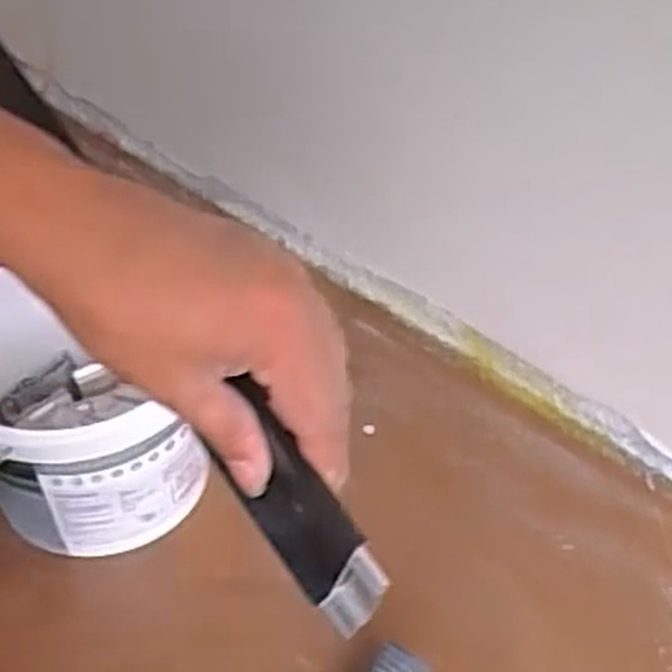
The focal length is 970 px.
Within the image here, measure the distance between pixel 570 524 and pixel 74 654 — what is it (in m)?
0.376

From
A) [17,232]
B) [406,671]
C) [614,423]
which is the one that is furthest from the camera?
[614,423]

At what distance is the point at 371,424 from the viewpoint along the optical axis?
0.819 metres

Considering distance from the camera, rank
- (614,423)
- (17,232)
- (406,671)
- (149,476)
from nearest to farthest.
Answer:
(17,232)
(406,671)
(149,476)
(614,423)

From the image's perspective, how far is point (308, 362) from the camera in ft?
1.152

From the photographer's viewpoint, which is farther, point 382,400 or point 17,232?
point 382,400

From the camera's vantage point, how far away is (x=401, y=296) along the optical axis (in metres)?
0.912

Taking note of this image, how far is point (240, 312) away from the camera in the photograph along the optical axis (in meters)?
0.345

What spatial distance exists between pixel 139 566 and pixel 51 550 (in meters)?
0.068

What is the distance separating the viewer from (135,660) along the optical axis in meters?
0.662

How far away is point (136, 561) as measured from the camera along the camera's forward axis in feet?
2.380

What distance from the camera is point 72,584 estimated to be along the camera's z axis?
0.708 metres

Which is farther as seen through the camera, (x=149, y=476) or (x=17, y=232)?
(x=149, y=476)

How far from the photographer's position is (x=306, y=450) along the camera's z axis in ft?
1.207

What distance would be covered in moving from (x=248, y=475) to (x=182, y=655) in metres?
0.326

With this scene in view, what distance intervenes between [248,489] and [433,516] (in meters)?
0.375

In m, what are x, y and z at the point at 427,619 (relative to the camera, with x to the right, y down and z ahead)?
(0.065, 0.201, 0.682)

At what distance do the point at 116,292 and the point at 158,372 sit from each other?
1.29 inches

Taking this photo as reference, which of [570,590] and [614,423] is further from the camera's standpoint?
[614,423]

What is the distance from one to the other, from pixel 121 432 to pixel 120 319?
0.990ft

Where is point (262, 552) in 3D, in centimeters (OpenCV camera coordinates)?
(-5.5, 16.3, 73.0)

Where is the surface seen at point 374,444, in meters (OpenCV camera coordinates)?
(0.032, 0.090, 0.808)

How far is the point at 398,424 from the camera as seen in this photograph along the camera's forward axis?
32.44 inches
